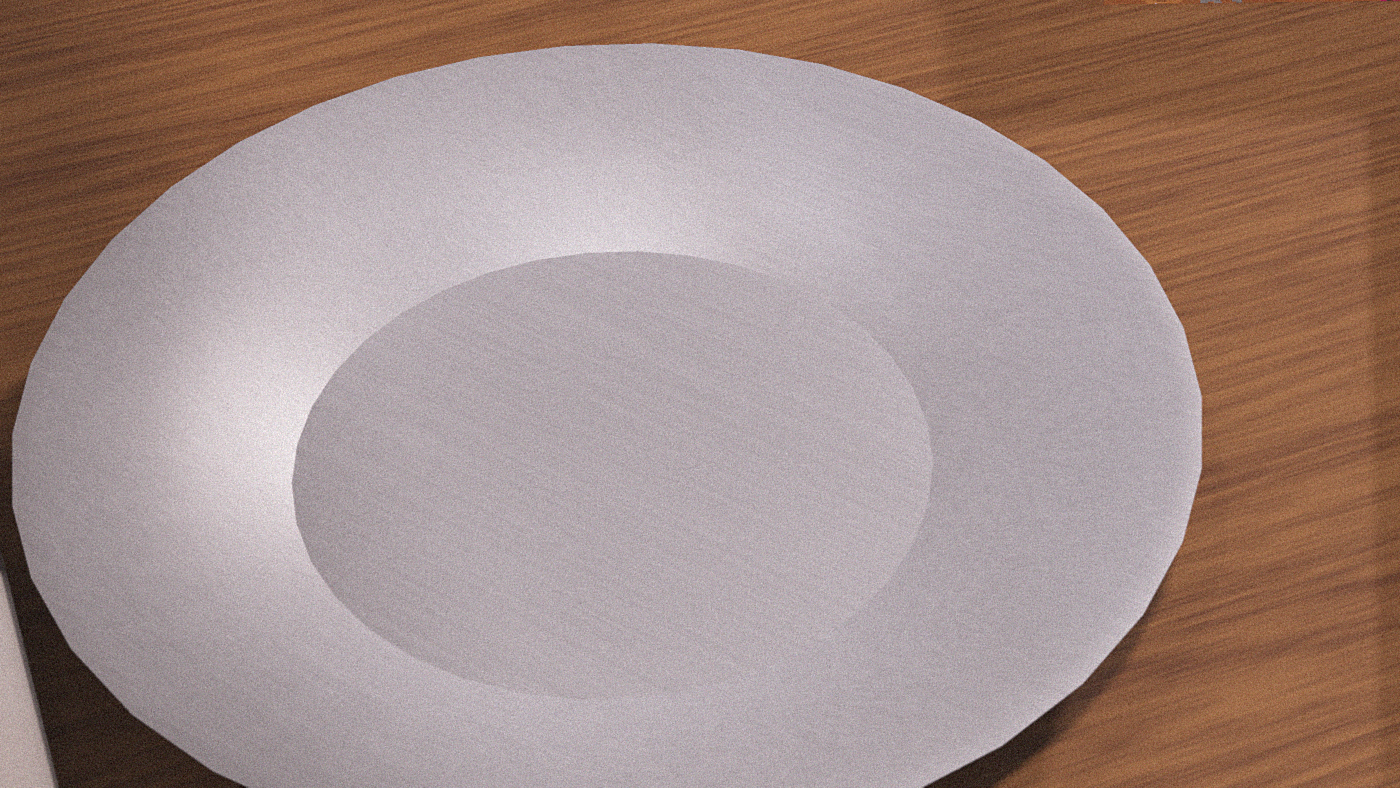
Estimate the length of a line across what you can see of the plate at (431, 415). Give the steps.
Physical size ≈ 14.6 cm
Edges: (17, 415), (1200, 415)
Size in pixels = 1200 - 17 = 1183 px
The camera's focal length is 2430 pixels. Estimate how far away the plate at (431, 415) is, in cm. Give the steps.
Distance = focal length × physical size / size in pixels = 2430 × 14.6 / 1183 = 30.0 cm
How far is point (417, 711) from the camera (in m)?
0.275
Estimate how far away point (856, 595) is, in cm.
29.4
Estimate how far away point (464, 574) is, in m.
0.298
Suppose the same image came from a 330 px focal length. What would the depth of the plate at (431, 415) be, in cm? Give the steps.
Distance = focal length × physical size / size in pixels = 330 × 14.6 / 1183 = 4.1 cm
